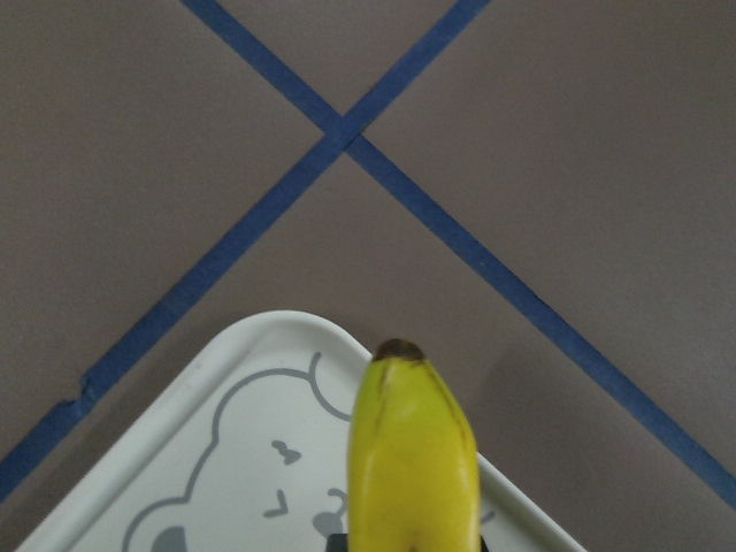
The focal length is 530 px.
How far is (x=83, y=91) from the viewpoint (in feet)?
0.66

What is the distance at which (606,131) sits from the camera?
0.22 metres

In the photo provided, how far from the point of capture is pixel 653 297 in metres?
0.21

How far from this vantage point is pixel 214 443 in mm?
187

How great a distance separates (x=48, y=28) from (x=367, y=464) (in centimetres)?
20.2

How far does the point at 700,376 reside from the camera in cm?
21.1

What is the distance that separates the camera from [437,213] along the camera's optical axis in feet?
0.69

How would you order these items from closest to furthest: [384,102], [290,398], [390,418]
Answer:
[390,418]
[290,398]
[384,102]

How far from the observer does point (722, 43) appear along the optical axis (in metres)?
0.23

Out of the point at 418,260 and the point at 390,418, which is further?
the point at 418,260

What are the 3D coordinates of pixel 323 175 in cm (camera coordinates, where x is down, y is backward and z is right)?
(-4.0, -20.7, -1.7)

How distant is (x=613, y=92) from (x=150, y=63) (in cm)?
18.8

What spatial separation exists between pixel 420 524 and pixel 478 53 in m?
0.18

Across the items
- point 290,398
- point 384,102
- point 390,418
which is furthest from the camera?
point 384,102

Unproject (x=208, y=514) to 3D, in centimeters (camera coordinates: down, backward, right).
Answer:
(8.1, -18.3, -5.5)

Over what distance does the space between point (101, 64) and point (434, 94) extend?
12.9cm

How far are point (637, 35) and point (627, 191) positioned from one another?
0.07m

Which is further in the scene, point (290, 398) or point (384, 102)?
point (384, 102)

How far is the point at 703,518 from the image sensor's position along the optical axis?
20.3 centimetres

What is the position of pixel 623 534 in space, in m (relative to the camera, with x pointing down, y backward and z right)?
(0.095, -0.198, 0.095)

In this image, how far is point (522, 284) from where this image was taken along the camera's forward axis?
0.21 m

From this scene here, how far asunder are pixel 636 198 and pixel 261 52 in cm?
16.2

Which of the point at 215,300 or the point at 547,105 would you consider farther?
the point at 547,105
